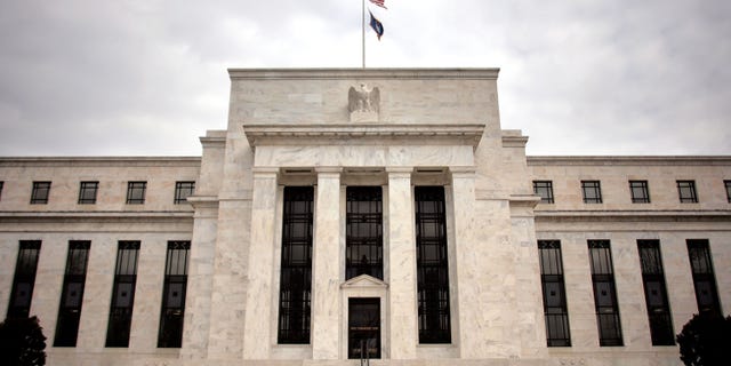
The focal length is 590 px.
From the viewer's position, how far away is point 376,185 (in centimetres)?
3528

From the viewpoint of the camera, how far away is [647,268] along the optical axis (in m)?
39.4

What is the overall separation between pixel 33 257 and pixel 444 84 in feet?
98.1

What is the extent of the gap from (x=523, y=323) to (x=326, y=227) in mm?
12720

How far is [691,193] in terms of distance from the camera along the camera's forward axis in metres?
41.3

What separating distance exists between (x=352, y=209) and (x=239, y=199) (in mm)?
6708

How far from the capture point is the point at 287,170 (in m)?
34.7

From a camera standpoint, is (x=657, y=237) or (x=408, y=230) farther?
(x=657, y=237)

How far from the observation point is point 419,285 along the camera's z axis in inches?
1323

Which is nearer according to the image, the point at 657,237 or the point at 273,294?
the point at 273,294

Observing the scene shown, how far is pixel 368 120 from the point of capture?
35719 mm

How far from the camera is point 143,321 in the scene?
1487 inches

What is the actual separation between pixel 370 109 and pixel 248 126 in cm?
749

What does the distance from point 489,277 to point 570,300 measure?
8462 mm

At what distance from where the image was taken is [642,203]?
41094 millimetres

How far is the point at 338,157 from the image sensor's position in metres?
34.0

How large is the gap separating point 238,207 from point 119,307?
11.6 meters

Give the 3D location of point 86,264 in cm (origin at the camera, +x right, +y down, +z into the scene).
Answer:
(-1876, 549, 3972)

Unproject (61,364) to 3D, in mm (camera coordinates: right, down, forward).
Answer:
(-19097, 11358, 37094)

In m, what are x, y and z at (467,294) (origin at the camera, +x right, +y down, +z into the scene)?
(5.48, 5.97, 31.69)

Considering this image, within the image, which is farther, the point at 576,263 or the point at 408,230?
the point at 576,263
